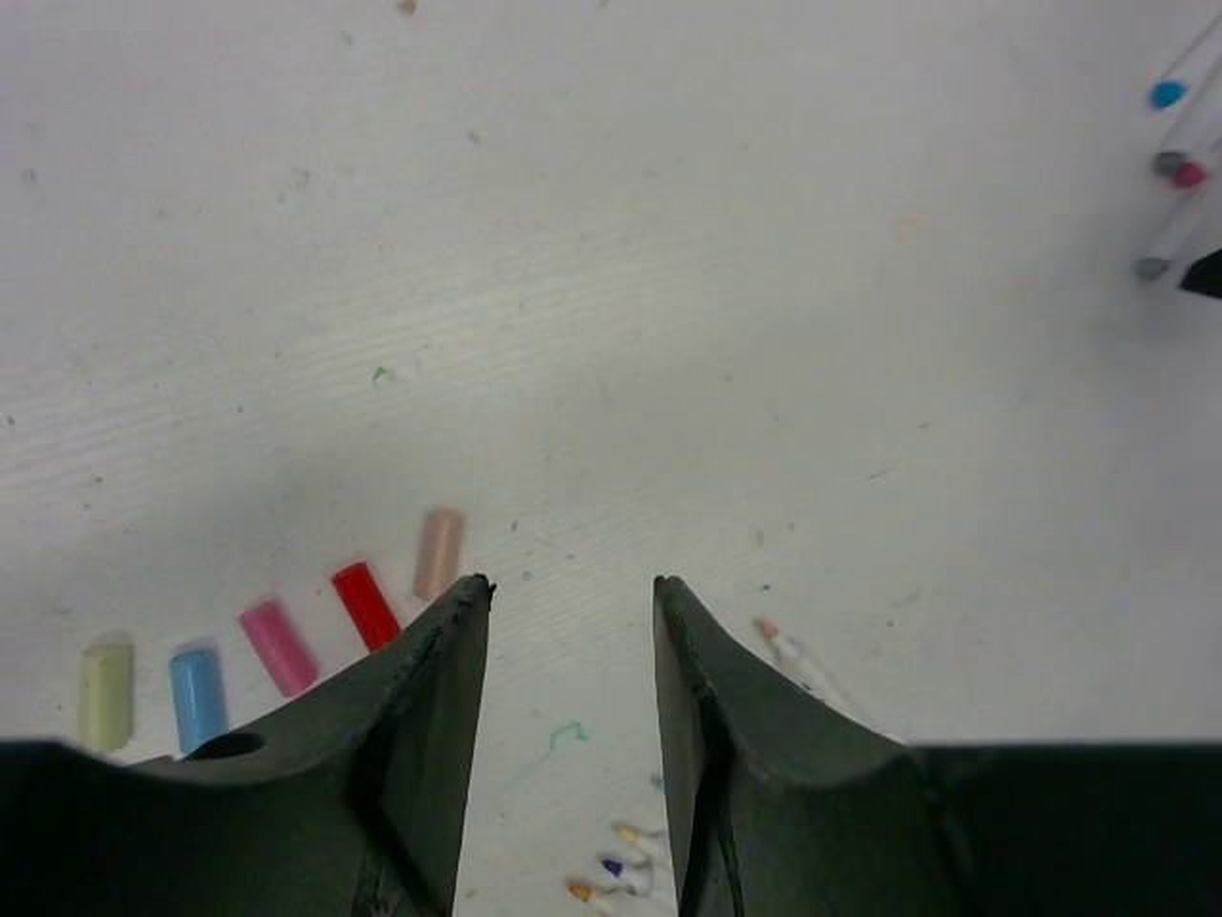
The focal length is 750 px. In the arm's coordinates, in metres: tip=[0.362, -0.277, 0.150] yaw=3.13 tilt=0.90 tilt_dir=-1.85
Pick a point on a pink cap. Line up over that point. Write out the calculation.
Pink cap: at (277, 644)
Going straight down, the gripper lands at: (483, 537)
Error right in the picture: about -0.067 m
Error up in the picture: about -0.034 m
Picture right, in the arm's axes = (cos(yaw), sin(yaw)) = (cos(3.13), sin(3.13)) = (-1.000, 0.012)
Picture up, in the arm's axes = (-sin(yaw), cos(yaw)) = (-0.012, -1.000)
Move = error right * picture right + error up * picture up = -0.067 * (-1.000, 0.012) + (-0.034) * (-0.012, -1.000) = (0.067, 0.033) m
Target = tip + move = (0.362, -0.277) + (0.067, 0.033) = (0.429, -0.244) m
Distance to move = sqrt(0.067^2 + 0.033^2) = 0.075 m
Already lined up (within 0.02 m)? 0.075 >= 0.02, so no
